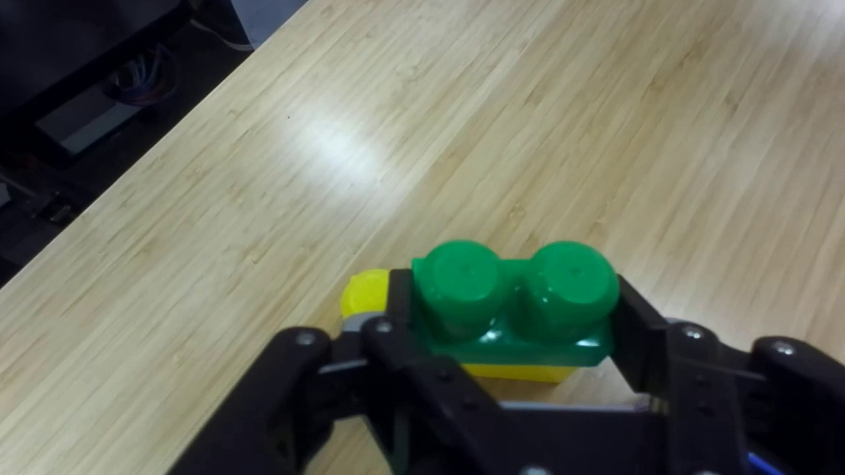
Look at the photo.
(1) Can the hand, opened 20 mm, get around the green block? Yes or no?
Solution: no
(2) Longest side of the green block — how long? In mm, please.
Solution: Probably 55 mm.
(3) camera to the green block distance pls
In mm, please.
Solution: Depth: 147 mm.
